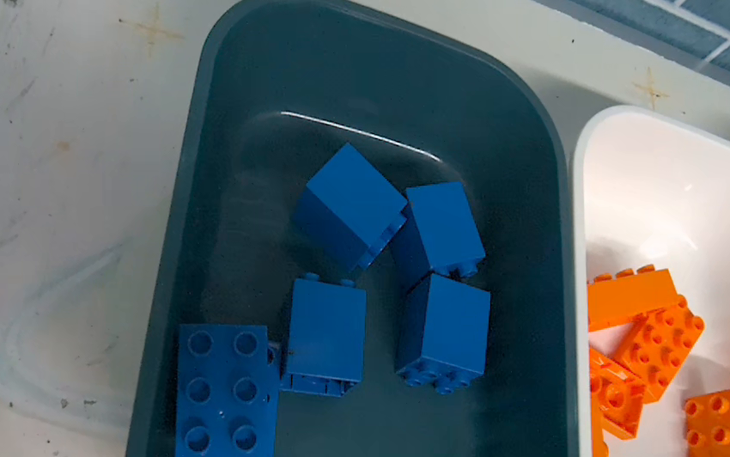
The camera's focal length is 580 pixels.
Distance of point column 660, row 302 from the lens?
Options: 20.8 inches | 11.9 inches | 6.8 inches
11.9 inches
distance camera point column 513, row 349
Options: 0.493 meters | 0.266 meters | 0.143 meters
0.266 meters
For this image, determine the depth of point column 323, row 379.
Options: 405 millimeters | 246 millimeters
246 millimeters
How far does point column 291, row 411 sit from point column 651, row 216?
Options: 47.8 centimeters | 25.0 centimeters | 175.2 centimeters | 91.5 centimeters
25.0 centimeters
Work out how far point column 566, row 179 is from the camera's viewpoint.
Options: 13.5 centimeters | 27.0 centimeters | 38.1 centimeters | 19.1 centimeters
27.0 centimeters
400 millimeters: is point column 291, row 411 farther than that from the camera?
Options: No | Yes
No
